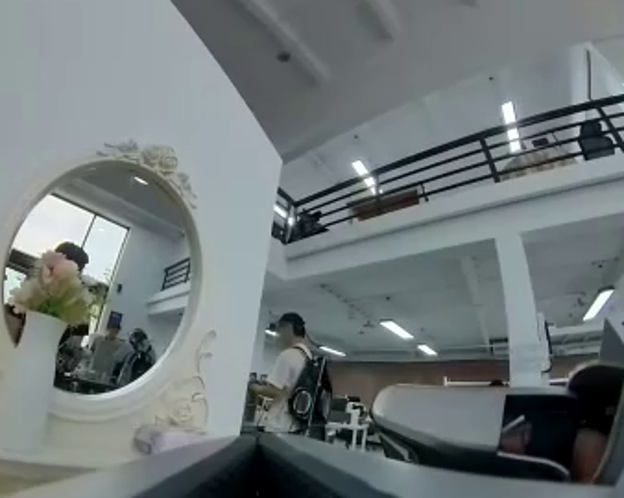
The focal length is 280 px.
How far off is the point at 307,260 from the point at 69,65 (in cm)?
298.4

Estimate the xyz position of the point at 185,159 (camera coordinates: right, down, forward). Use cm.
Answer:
(-35.9, -27.3, 75.5)

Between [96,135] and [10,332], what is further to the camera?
[96,135]

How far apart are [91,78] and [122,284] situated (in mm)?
573

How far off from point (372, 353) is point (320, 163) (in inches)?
164.13

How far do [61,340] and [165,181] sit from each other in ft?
1.536

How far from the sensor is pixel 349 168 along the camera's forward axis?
514.9 centimetres

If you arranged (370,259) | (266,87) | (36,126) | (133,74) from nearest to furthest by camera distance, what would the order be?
(36,126), (133,74), (370,259), (266,87)

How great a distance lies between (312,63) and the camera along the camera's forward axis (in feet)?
12.879

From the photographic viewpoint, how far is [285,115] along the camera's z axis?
14.882 feet

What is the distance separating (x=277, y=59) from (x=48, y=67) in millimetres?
4206

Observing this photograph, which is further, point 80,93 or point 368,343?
point 368,343

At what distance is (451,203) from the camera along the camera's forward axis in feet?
8.104

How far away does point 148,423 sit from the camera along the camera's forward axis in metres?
0.472

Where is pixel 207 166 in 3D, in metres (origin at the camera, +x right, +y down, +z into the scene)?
(-0.317, -0.266, 0.828)

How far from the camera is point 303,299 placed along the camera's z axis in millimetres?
4571

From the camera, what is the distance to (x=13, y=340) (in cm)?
30.4

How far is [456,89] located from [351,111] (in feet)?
5.363

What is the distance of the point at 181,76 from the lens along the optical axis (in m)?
0.838

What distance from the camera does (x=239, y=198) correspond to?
36.45 inches

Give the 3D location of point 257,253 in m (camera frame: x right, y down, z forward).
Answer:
(-0.187, 0.014, 0.954)

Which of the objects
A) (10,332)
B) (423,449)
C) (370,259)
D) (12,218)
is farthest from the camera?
(370,259)

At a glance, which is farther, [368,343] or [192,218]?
[368,343]
